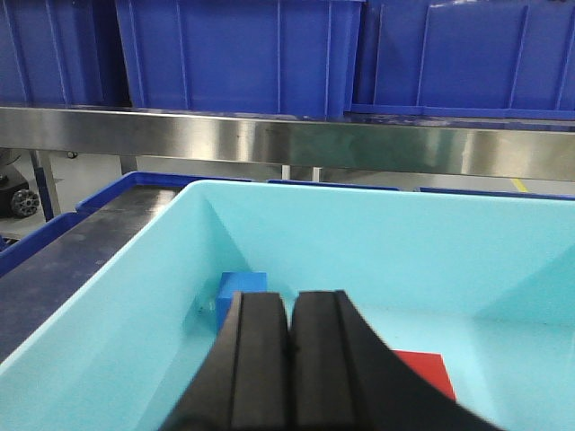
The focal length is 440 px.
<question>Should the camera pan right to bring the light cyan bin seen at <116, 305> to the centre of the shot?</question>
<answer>No</answer>
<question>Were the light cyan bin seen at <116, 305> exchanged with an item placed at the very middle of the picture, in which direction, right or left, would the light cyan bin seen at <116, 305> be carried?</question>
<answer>Right</answer>
